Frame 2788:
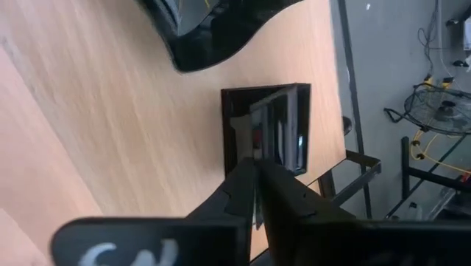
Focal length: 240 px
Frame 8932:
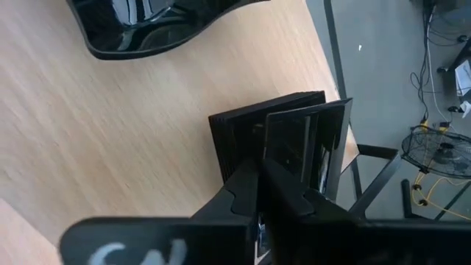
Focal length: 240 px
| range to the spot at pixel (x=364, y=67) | 1849 mm |
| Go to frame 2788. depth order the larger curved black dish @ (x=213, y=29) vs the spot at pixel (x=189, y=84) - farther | the spot at pixel (x=189, y=84) |
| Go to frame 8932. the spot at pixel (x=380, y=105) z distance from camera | 1994 mm |
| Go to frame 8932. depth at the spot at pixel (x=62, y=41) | 98 mm |
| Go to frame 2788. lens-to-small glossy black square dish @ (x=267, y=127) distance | 127 mm |
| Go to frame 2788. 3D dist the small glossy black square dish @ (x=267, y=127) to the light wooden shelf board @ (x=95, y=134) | 88 mm |
